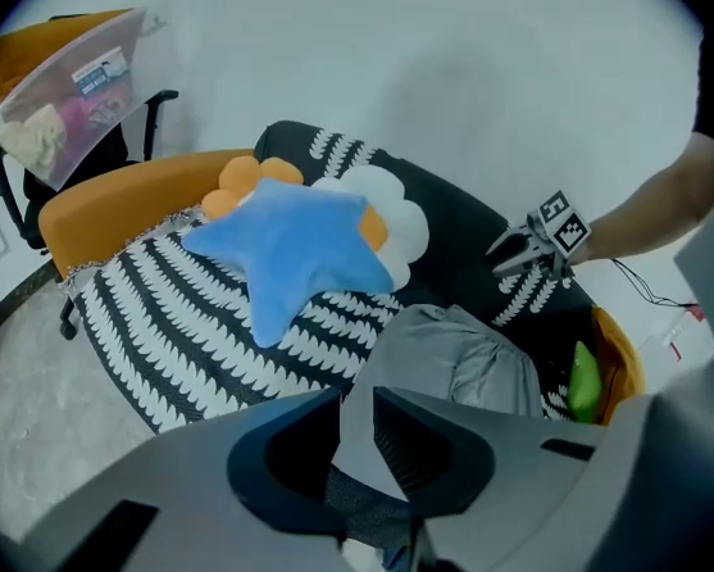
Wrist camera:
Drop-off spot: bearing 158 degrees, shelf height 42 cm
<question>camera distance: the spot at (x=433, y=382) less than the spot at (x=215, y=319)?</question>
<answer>No.</answer>
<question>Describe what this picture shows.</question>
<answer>A gripper's view of a sofa with a patterned cover, some colourful cushions and a piece of grey fabric, with a person's arm holding another gripper at the right.</answer>
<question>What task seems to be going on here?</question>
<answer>Handling grey fabric on a sofa.</answer>
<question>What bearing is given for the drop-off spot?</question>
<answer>The bearing given is 158 degrees.</answer>
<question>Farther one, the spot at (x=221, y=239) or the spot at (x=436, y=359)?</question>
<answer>The spot at (x=436, y=359).</answer>
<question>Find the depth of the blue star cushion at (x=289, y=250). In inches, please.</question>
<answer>10.6 inches.</answer>
